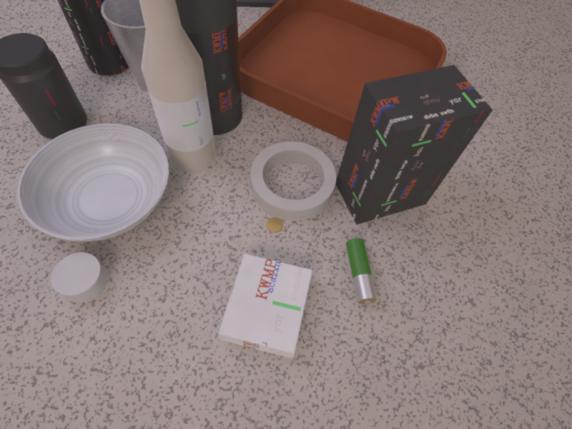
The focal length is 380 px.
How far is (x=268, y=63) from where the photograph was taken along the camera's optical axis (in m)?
0.595

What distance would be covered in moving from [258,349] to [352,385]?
98 millimetres

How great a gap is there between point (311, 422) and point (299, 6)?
64.3 cm

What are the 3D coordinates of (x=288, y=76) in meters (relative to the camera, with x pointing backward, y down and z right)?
(-0.583, -0.213, 0.004)

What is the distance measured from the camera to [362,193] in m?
0.417

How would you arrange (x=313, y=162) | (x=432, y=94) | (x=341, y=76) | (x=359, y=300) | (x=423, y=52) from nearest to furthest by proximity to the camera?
(x=432, y=94), (x=359, y=300), (x=313, y=162), (x=341, y=76), (x=423, y=52)

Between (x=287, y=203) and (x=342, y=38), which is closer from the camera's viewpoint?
(x=287, y=203)

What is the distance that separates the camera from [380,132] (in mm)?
346

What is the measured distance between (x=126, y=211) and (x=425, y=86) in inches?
13.76

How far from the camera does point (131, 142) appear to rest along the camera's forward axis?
46.6 cm

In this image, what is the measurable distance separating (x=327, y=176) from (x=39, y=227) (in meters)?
0.315

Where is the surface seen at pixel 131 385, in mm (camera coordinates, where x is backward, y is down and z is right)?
(-352, 160, -144)

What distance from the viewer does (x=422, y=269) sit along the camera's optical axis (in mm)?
432

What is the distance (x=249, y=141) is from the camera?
20.24 inches

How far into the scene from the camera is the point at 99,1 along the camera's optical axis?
0.475 metres

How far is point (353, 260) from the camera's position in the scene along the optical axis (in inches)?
16.27

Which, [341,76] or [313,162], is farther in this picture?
[341,76]
